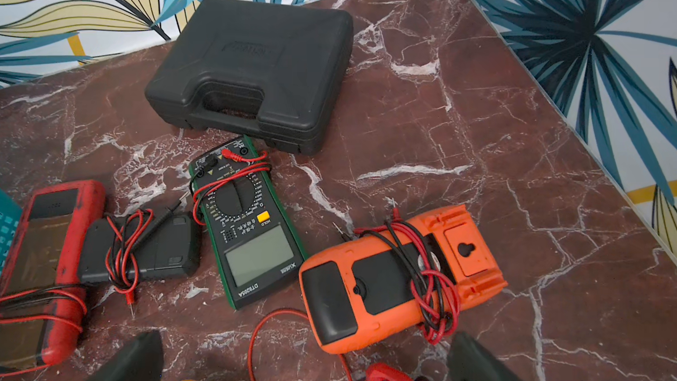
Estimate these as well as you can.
[request] What translation, sideways and vertical only, points the jaws at the black hard-shell case at 250,68? Roughly is fine.
[reply] left: 6 cm; up: 4 cm
[request] How far forward until the jaws are level with the black hard-shell case at 250,68? Roughly is fine.
[reply] 32 cm
